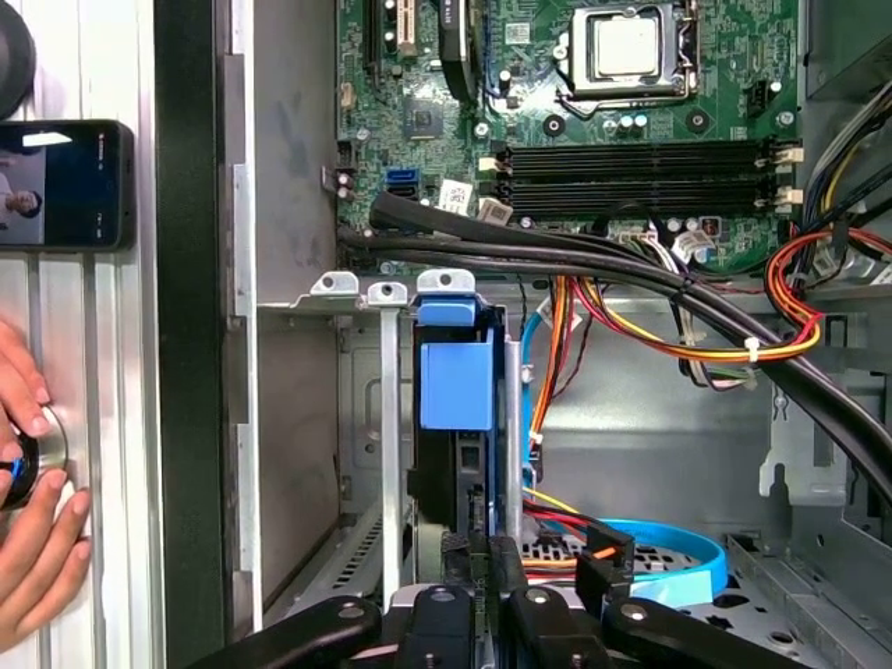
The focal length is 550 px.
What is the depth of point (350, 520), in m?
0.32
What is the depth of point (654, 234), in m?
0.28
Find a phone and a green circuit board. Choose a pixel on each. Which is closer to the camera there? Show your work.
Phone: at (66, 170), depth ~ 33.7 cm
Green circuit board: at (747, 35), depth ~ 28.8 cm
Comparison: 28.8 < 33.7
Closer to the camera: green circuit board
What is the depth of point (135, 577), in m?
0.35
